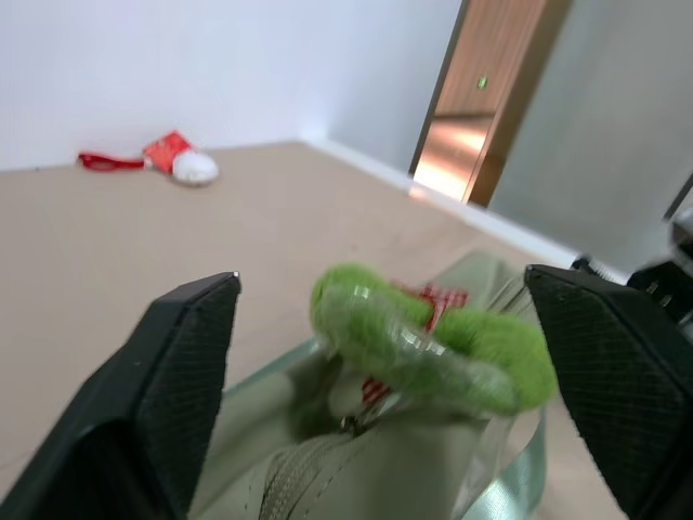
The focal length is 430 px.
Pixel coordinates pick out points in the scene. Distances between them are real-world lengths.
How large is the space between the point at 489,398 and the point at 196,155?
542 mm

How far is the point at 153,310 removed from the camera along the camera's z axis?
7.6 cm

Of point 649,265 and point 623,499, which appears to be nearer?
point 623,499

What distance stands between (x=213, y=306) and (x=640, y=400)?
0.247 feet

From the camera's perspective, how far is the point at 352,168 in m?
0.796

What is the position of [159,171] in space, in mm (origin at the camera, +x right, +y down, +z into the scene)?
(-251, -120, 572)

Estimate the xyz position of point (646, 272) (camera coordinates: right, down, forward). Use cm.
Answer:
(17.7, 0.7, 25.1)

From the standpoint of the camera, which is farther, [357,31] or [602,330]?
[357,31]

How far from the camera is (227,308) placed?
0.309ft

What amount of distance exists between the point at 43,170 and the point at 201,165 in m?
0.181

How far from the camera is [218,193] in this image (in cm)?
56.3

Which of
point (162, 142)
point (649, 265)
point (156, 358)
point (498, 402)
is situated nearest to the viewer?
point (156, 358)

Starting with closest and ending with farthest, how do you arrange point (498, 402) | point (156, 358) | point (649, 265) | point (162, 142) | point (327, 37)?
1. point (156, 358)
2. point (498, 402)
3. point (649, 265)
4. point (162, 142)
5. point (327, 37)

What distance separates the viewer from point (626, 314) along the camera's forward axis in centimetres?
7.0

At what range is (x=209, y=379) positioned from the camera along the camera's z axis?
81 millimetres

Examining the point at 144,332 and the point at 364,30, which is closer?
the point at 144,332

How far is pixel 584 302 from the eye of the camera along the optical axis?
3.14 inches

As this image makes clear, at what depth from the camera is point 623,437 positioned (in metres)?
0.068

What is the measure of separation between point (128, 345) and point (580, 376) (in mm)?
80

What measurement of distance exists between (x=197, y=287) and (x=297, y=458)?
0.097 meters

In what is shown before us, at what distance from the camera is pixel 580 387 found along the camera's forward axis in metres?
0.080

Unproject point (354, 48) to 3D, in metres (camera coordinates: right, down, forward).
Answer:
(0.015, -0.425, 0.852)
